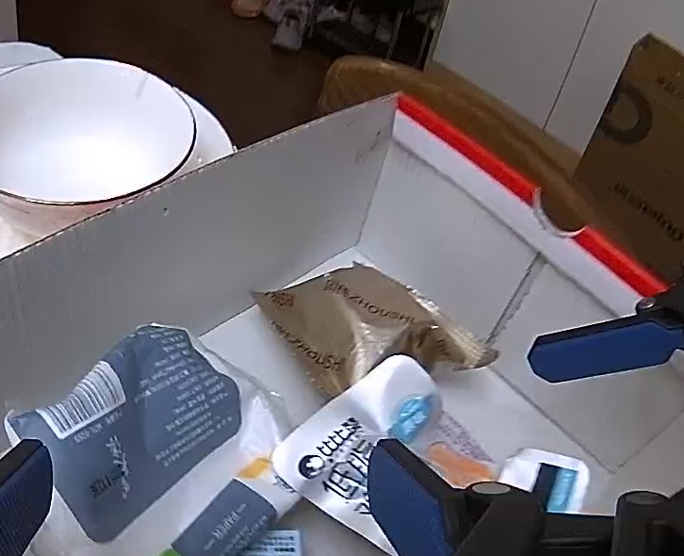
Point to a blue-white pouch. Not visible? Then just say "none". 144,438
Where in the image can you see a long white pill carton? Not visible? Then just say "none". none
